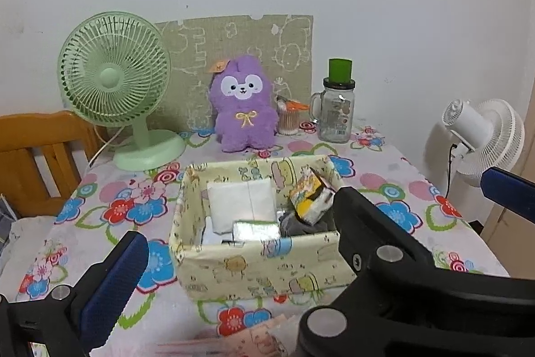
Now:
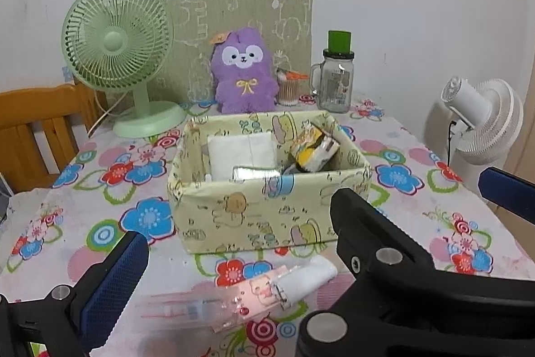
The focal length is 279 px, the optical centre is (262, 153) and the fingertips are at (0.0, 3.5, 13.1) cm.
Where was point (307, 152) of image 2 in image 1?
[306, 203]
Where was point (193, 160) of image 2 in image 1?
[193, 209]
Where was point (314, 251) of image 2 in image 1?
[311, 299]
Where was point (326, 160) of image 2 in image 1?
[325, 211]
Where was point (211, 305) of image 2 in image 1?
[214, 356]
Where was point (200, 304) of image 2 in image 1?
[204, 356]
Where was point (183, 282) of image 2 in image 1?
[187, 331]
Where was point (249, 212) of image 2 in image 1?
[248, 270]
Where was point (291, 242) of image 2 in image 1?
[290, 291]
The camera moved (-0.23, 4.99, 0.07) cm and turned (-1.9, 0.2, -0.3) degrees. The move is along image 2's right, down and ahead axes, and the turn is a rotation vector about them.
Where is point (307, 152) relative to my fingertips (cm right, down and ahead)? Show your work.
In image 1: (306, 203)
Lens distortion: small
With the camera's turn undone = (306, 203) rotated by (1.9, -0.2, 0.3) degrees = (305, 194)
Parallax in y = 194 − 152 = 42 px
Pixels from centre = 194 − 153 = 41 px
Depth = (focal length × move down − pixels from centre × move ahead) / parallax = (279 × 4.99 − 41 × 0.07) / 42 = (1392.21 − 2.87) / 42 = 1389.34 / 42 = 33.1 cm
Right of the camera = (x − centre x) × depth / focal length = (307 − 262) × 33.1 / 279 = 5.3 cm
Down from the camera = (y − centre y) × depth / focal length = (152 − 153) × 33.1 / 279 = -0.1 cm
From the fingertips = (right, down, depth) − fingertips = (5.3, -0.1, 33.1) − (0.0, 3.5, 13.1) = (5.3, -3.6, 20.0) cm
Between the fingers? no
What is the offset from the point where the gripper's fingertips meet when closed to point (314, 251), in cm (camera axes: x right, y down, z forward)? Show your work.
In image 1: (311, 299)
Lens distortion: too large to triangulate
Depth ≈ 29.3 cm
Right of the camera ≈ 5.8 cm
Down from the camera ≈ 10.9 cm
From the fingertips = (right, down, depth) − fingertips = (5.8, 10.9, 29.3) − (0.0, 3.5, 13.1) = (5.8, 7.4, 16.2) cm
Between the fingers? no
